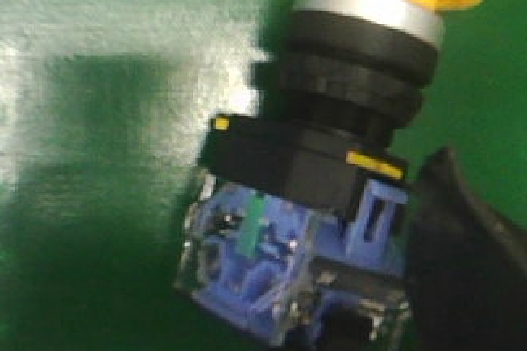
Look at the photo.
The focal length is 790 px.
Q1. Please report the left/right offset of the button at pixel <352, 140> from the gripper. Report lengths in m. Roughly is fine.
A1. 0.03 metres right

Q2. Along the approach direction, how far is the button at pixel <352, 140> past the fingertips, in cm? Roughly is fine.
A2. 3 centimetres

